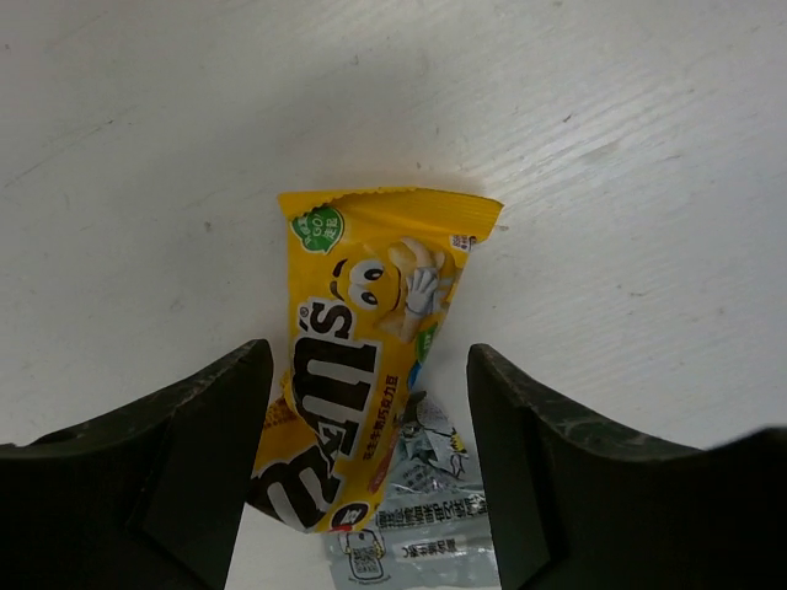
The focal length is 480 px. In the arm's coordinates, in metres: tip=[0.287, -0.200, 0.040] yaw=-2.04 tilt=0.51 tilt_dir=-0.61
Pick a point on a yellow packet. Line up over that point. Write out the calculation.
Yellow packet: at (368, 284)
Where the gripper would land: (366, 353)
Gap right in the image ~ 0.001 m
Gap up in the image ~ 0.025 m
Image right, in the arm's axes = (cos(yaw), sin(yaw)) = (cos(-2.04), sin(-2.04)) = (-0.452, -0.892)
Image up, in the arm's axes = (-sin(yaw), cos(yaw)) = (0.892, -0.452)
Move = gap right * image right + gap up * image up = 0.001 * (-0.452, -0.892) + 0.025 * (0.892, -0.452) = (0.022, -0.012) m
Goal = tip + move = (0.287, -0.200) + (0.022, -0.012) = (0.309, -0.212) m
Distance to move = sqrt(0.022**2 + (-0.012)**2) = 0.025 m
Already lined up (within 0.02 m)? 0.025 >= 0.02, so no
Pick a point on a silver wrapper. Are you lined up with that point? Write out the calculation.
Silver wrapper: at (424, 523)
Where the gripper would land: (366, 353)
Gap right in the image ~ 0.022 m
Gap up in the image ~ -0.081 m
Image right, in the arm's axes = (cos(yaw), sin(yaw)) = (cos(-2.04), sin(-2.04)) = (-0.452, -0.892)
Image up, in the arm's axes = (-sin(yaw), cos(yaw)) = (0.892, -0.452)
Move = gap right * image right + gap up * image up = 0.022 * (-0.452, -0.892) + (-0.081) * (0.892, -0.452) = (-0.082, 0.017) m
Goal = tip + move = (0.287, -0.200) + (-0.082, 0.017) = (0.205, -0.183) m
Distance to move = sqrt((-0.082)**2 + 0.017**2) = 0.084 m
Lined up (within 0.02 m)? 0.084 >= 0.02, so no
